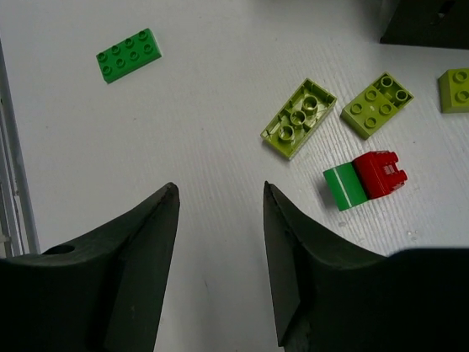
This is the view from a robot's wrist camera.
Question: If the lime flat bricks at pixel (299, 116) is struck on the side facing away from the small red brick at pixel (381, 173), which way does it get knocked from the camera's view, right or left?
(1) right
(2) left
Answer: (1) right

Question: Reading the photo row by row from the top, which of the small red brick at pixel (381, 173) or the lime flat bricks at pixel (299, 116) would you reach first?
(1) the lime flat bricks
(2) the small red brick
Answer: (1) the lime flat bricks

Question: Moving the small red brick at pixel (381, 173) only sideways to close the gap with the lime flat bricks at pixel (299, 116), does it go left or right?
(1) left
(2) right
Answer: (1) left

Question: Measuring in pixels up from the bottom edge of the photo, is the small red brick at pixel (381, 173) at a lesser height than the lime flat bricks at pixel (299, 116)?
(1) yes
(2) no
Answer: (1) yes

